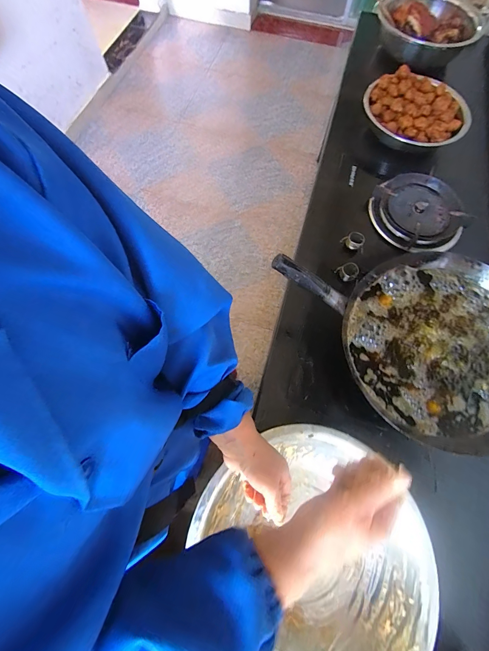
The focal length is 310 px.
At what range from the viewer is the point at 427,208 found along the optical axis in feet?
2.53

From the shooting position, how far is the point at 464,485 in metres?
0.65

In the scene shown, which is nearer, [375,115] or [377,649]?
[377,649]

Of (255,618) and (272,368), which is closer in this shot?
(255,618)

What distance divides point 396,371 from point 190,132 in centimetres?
198.6

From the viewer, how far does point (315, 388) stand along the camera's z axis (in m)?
0.67

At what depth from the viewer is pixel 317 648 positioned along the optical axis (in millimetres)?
543

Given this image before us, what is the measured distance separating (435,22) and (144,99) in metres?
1.79

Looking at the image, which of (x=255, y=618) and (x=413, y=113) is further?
(x=413, y=113)

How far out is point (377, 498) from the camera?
1.056 ft

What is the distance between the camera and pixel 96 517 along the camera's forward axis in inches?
9.37

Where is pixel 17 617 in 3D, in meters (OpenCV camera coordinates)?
(-0.129, 0.164, 0.200)

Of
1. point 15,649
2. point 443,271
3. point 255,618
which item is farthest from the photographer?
point 443,271

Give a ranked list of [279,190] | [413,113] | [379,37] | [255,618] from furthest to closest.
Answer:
[279,190]
[379,37]
[413,113]
[255,618]

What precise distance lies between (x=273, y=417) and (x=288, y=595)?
346 millimetres

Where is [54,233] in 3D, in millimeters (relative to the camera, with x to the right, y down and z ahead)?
(-119, -59, 188)

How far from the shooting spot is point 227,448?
425 millimetres

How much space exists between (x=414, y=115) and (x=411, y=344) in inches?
27.47

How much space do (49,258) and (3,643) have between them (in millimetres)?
213

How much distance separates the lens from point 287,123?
74.77 inches

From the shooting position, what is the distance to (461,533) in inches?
25.07

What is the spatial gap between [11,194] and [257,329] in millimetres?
1343

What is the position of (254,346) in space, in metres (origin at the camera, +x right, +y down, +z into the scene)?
(0.050, 0.085, 1.471)
